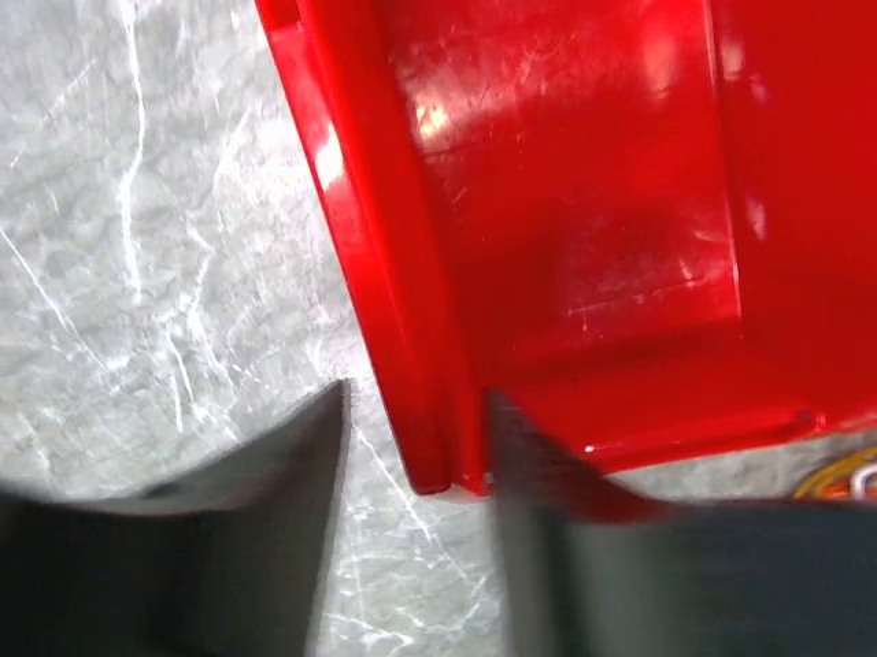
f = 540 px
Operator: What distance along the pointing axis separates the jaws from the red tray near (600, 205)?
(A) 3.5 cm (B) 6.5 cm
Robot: (B) 6.5 cm
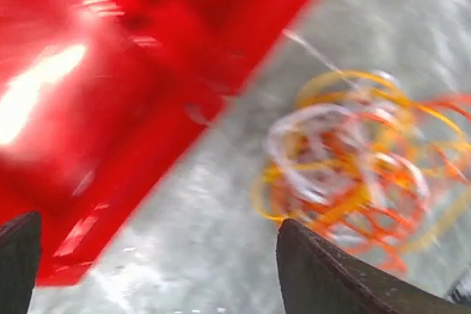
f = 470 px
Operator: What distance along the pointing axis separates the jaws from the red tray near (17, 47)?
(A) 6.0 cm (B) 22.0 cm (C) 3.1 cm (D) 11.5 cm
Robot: (D) 11.5 cm
